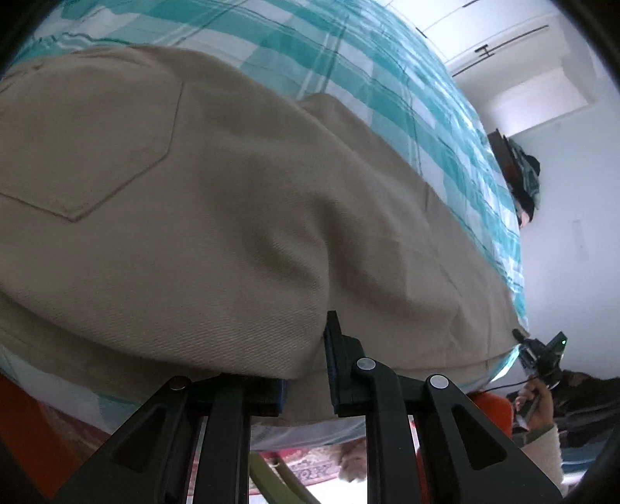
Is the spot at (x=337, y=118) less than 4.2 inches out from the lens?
No.
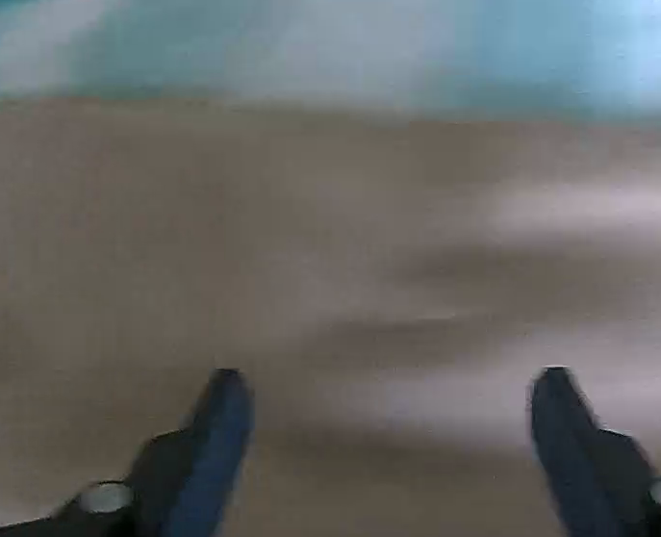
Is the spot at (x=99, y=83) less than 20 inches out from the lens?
Yes.
